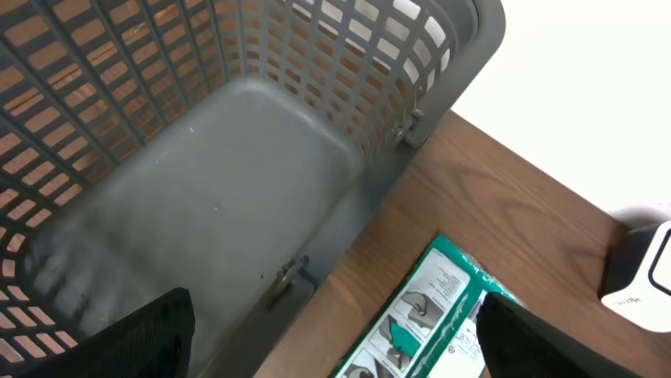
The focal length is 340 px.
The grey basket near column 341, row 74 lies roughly thirty-five centimetres from the fingertips.
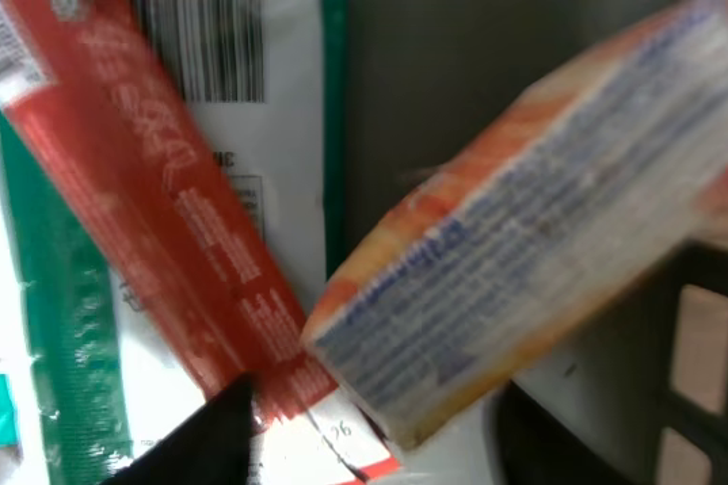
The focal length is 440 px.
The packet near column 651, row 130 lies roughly seven centimetres from the fingertips.
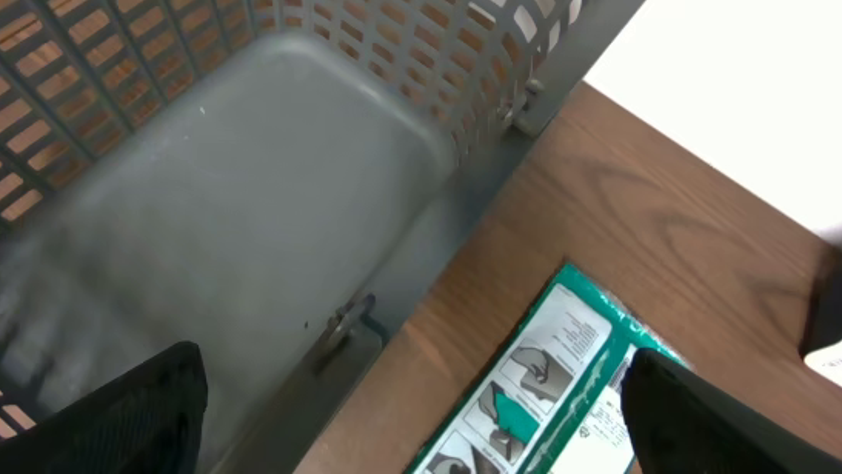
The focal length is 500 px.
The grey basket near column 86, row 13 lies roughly thirty-four centimetres from the fingertips.
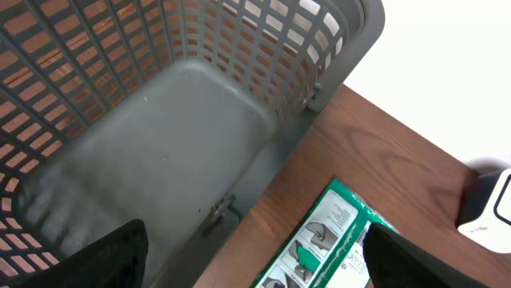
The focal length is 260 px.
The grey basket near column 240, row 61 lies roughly thirty-eight centimetres from the fingertips.
